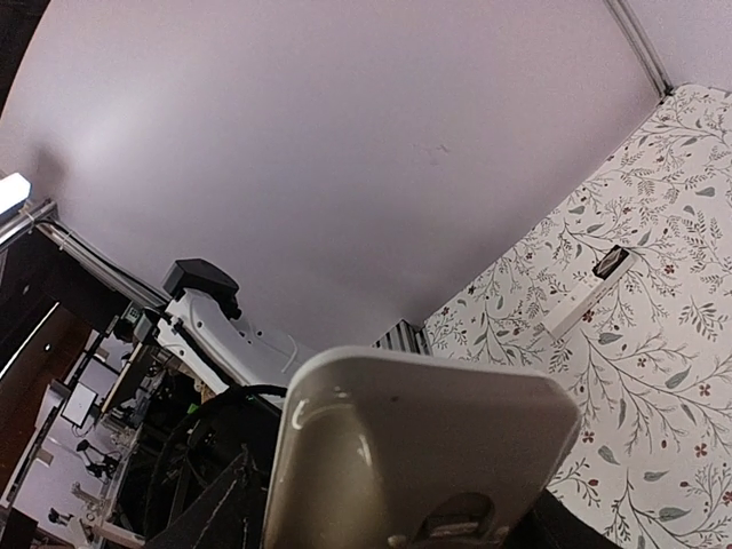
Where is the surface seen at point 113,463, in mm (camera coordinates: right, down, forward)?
(-2379, 1794, 2813)

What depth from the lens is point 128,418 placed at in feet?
9.470

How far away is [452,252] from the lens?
2.365 feet

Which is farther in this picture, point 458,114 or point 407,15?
point 458,114

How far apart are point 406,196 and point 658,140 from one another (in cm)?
45.6

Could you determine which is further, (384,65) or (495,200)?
(495,200)

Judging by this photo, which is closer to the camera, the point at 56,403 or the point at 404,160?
the point at 404,160

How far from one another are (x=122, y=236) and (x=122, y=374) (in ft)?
1.358

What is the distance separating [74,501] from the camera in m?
2.251

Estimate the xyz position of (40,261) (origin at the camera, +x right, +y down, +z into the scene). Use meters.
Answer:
(-0.715, -0.024, 0.645)

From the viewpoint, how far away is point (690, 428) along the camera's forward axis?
0.269 metres

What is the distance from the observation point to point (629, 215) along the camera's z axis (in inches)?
18.92

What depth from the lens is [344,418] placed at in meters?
0.047

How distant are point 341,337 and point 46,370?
4602mm

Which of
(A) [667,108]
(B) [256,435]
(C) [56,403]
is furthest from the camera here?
(C) [56,403]

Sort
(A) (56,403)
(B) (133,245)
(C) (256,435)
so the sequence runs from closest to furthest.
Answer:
(C) (256,435)
(B) (133,245)
(A) (56,403)

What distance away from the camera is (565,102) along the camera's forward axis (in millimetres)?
589

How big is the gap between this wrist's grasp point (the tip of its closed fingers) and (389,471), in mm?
51

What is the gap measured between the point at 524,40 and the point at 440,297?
505 mm

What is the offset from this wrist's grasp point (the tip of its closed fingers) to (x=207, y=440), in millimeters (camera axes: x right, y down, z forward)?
(-101, 53, 120)

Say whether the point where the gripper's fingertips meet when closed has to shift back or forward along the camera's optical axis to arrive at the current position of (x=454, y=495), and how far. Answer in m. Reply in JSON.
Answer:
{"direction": "back", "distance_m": 0.041}

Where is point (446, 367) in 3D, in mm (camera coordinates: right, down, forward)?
(11, 13, 53)

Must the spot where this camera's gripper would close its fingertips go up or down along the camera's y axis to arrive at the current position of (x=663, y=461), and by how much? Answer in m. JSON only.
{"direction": "down", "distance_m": 0.132}

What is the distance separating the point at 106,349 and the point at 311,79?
161.48 inches

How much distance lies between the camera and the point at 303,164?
619mm

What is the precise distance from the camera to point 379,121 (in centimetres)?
59.4

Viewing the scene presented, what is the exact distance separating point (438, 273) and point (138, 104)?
2.059 feet
